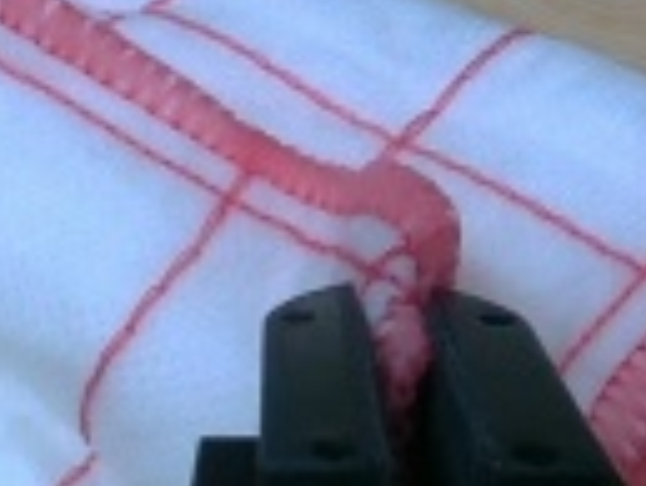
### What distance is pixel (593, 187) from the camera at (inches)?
I'd say 5.4in.

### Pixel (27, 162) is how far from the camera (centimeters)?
Its depth is about 12.9cm.

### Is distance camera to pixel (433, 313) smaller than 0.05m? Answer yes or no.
no

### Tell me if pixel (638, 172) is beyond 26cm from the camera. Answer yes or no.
no

